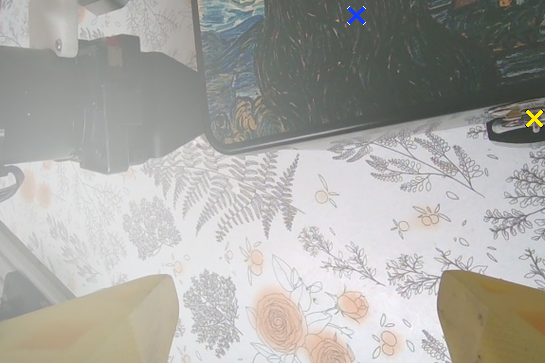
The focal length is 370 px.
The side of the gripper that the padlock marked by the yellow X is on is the right.
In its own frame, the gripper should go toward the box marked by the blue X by 1.7 centimeters to the right and 6.0 centimeters up.
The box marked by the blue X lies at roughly 12.3 centimeters from the camera.
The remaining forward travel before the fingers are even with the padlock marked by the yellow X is 4.1 centimeters.
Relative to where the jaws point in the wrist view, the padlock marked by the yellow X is 3.0 centimeters up.
